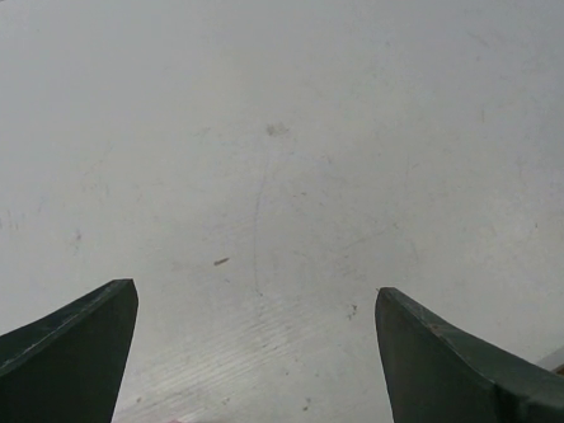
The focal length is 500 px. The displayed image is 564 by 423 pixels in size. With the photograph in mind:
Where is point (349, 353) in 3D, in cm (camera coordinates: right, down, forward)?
(5.2, 10.9, 37.8)

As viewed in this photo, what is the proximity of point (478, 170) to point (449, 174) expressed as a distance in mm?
25

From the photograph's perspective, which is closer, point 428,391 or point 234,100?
point 428,391

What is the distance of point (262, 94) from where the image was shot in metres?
0.47

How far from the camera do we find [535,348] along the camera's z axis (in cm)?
37.6

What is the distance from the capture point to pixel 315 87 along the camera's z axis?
46.9 cm

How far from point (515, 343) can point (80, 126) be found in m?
0.41

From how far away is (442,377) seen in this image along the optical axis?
0.292ft

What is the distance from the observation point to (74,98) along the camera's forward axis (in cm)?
47.0

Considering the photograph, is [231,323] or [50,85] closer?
[231,323]

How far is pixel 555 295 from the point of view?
0.39 meters

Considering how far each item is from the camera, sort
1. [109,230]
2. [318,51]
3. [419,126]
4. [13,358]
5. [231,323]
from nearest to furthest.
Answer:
[13,358] → [231,323] → [109,230] → [419,126] → [318,51]

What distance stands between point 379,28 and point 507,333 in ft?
0.99

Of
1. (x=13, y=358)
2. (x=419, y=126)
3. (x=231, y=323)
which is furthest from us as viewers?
(x=419, y=126)

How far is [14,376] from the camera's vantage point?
0.08m

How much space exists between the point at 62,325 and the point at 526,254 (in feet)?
1.27

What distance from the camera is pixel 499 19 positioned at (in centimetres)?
49.4

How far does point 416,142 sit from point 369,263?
12.0 cm

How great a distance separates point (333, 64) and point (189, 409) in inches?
12.98

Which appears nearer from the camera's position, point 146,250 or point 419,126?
point 146,250

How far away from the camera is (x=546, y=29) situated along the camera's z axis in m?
0.49

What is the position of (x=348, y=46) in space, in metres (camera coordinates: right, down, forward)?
(0.063, -0.157, 0.486)

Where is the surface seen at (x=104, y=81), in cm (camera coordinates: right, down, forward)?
(-16.8, -12.3, 47.6)
